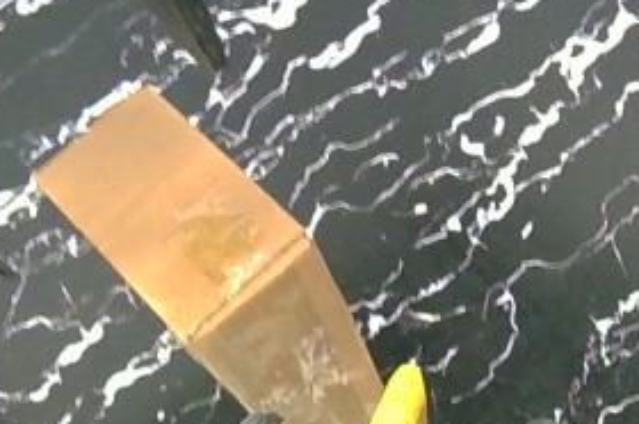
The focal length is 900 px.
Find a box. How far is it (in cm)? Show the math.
Pixel: (233, 276)
Edges: (179, 333), (297, 226)
Apparent size = sqrt((297 - 179)**2 + (333 - 226)**2) = 159 px
Real size ~ 4.9 cm
Depth = focal length * real size / apparent size = 900 * 4.9 / 159 = 27.7 cm
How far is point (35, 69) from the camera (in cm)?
56.3
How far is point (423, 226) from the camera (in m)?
0.488
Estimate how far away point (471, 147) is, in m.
0.505
